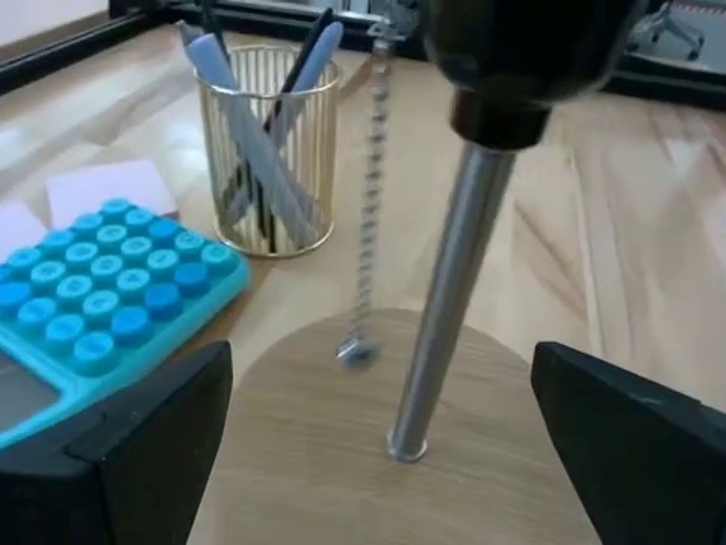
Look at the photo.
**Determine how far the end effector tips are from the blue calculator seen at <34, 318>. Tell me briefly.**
Around 0.180m to the blue calculator seen at <34, 318>.

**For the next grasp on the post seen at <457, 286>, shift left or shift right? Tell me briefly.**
Should be right.

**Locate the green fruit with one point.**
No green fruit in view, so I can't say.

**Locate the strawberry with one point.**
I don't see any strawberry in this image.

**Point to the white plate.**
I can't find the white plate in this picture.

